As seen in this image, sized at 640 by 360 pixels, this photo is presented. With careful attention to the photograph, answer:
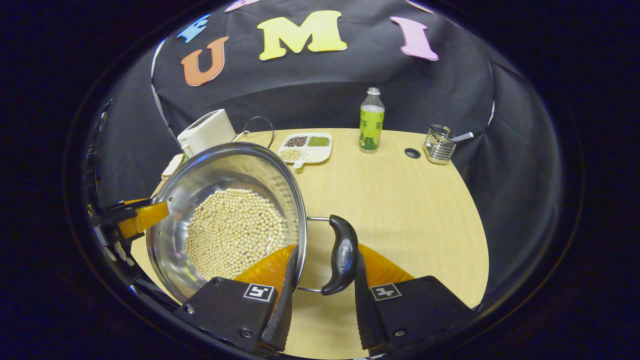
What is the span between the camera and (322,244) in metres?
0.280

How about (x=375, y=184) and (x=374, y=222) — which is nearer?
(x=374, y=222)

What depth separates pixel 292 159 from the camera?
17.65 inches

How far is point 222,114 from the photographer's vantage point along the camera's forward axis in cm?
49.8

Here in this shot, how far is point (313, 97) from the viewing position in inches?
22.75

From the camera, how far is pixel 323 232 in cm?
30.1

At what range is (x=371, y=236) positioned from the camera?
28.4cm

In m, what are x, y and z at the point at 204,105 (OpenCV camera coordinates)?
(-0.602, -0.459, 0.561)

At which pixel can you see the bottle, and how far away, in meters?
[371, 120], 0.370 meters

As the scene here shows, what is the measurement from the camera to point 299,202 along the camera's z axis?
0.141 metres

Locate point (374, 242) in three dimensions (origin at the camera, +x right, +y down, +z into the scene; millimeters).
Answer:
(100, 126, 272)

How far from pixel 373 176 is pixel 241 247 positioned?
345mm

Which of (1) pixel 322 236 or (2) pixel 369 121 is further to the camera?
(2) pixel 369 121

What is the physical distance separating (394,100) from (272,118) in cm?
55.0

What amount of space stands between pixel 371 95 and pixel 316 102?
0.332 m

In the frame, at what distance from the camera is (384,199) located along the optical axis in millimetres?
341

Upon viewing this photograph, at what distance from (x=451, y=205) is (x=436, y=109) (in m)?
0.523

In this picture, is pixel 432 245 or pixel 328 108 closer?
pixel 432 245
